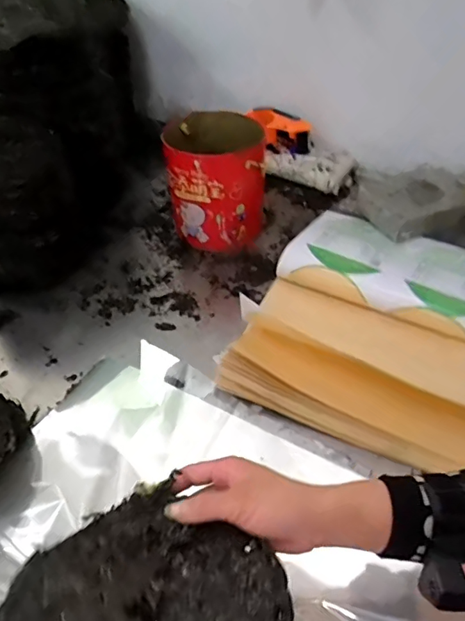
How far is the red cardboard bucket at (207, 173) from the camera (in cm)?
86.8
